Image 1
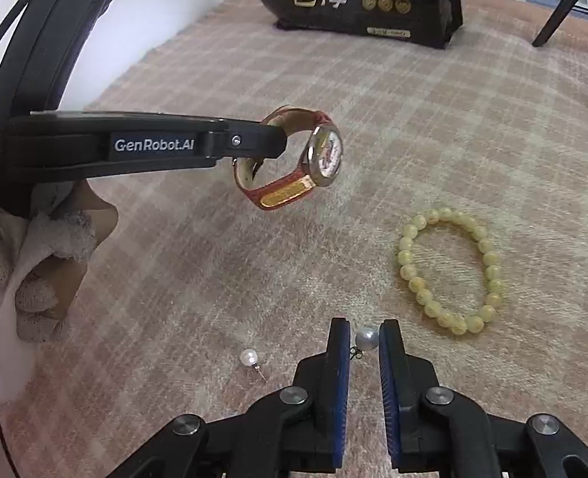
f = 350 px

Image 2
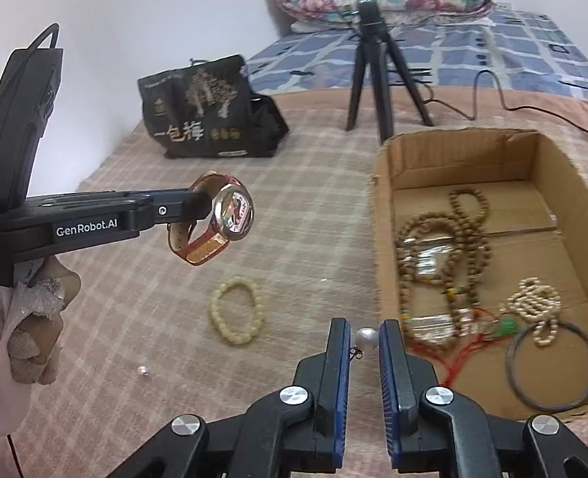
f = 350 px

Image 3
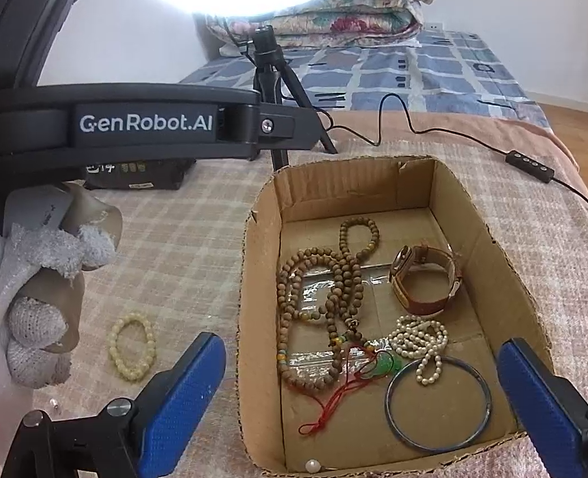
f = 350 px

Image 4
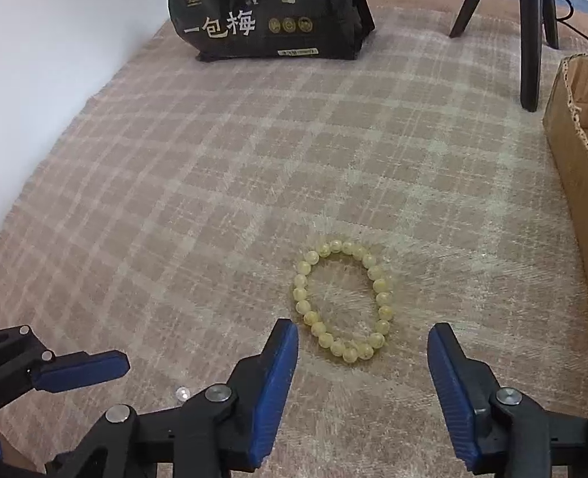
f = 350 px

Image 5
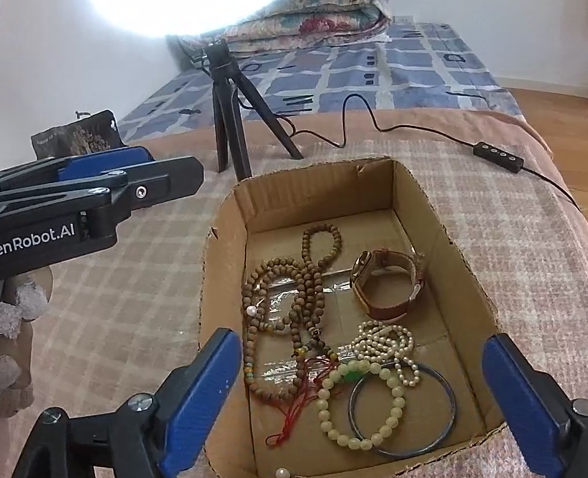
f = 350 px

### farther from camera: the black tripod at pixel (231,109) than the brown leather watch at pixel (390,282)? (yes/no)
Yes.

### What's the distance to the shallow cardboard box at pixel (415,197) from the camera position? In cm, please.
28.0

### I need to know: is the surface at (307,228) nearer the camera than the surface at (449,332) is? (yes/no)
No.

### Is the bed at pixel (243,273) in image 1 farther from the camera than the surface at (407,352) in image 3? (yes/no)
No.

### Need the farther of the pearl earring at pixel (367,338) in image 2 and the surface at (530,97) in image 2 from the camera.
surface at (530,97) in image 2

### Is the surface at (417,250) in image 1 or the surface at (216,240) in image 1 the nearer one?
surface at (417,250) in image 1

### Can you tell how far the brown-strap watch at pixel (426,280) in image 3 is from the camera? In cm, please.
27.2

